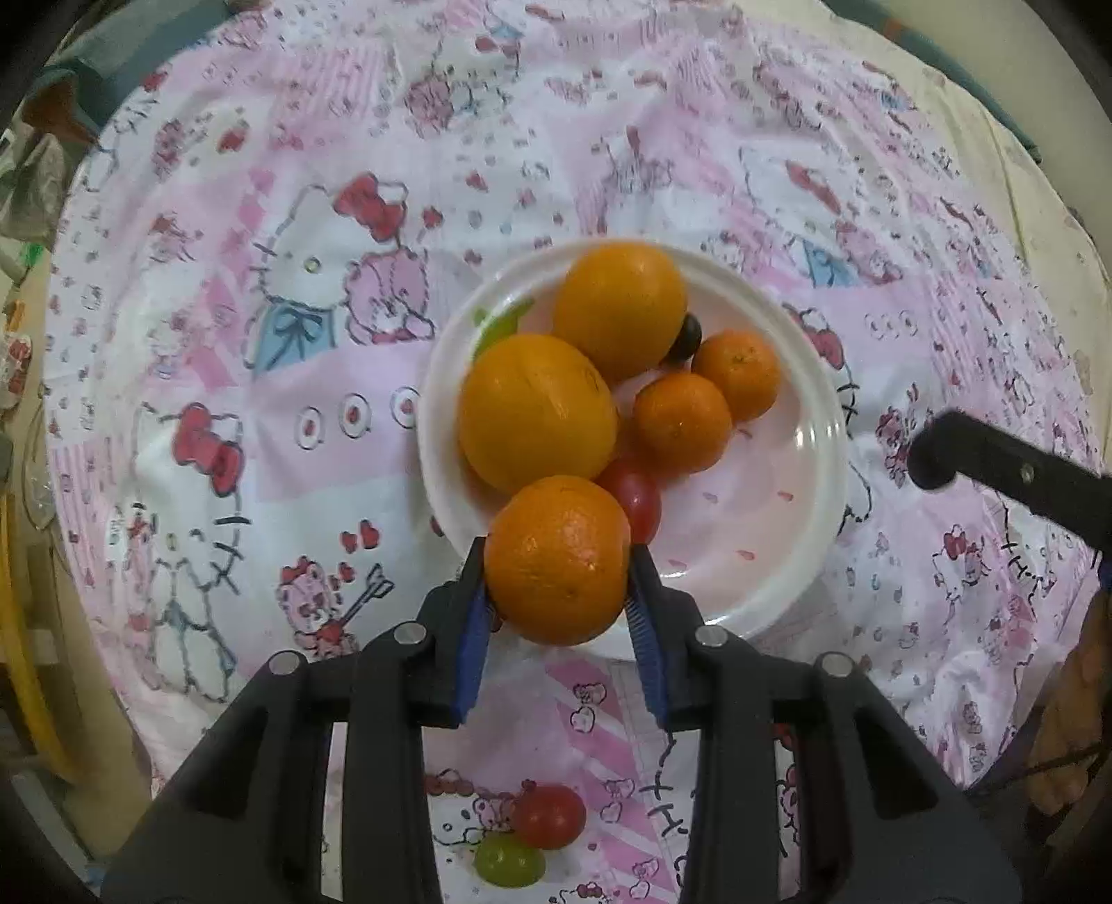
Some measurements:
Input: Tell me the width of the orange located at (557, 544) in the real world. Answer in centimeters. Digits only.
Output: 3.5
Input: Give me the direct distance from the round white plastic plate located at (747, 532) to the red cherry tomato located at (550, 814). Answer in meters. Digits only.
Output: 0.155
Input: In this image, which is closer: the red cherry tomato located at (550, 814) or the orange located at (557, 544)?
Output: orange
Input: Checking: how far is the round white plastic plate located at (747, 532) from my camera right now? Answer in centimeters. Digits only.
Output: 18.5
